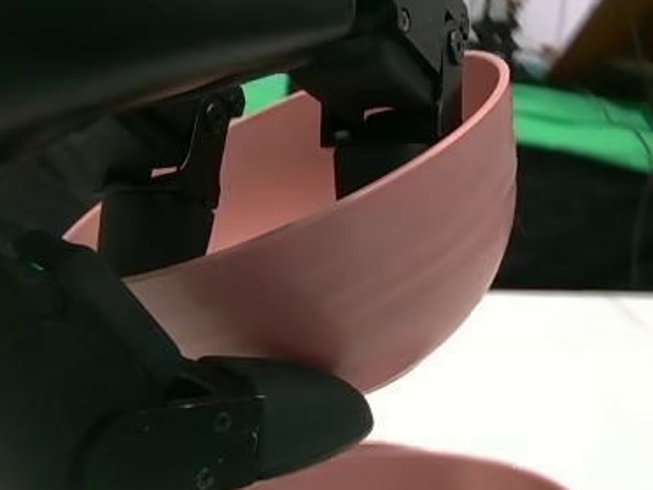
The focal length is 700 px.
<question>Find the distance between point <594, 83> and the camera. A rough figure will do. Tell me briefly.</question>
<answer>The z-distance from the camera to point <594, 83> is 112cm.</answer>
<question>which one is more distant point <527, 65> or the held bowl seen at <359, 249>
Answer in a sentence.</question>
<answer>Measured from the camera, the farther of point <527, 65> and the held bowl seen at <359, 249> is point <527, 65>.</answer>
<question>what depth is point <70, 350> at
A rough figure will do. Tell me briefly.</question>
<answer>From the lens, point <70, 350> is about 9cm away.</answer>
<question>Estimate the real-world distance between point <174, 315> and the held bowl seen at <359, 249>. A rough figure will do. Answer in a sentence.</question>
<answer>The distance of point <174, 315> from the held bowl seen at <359, 249> is about 4cm.</answer>
<question>From the camera, how far is point <386, 417>? A rough figure will do. Tell me briefly.</question>
<answer>Point <386, 417> has a depth from the camera of 41cm.</answer>
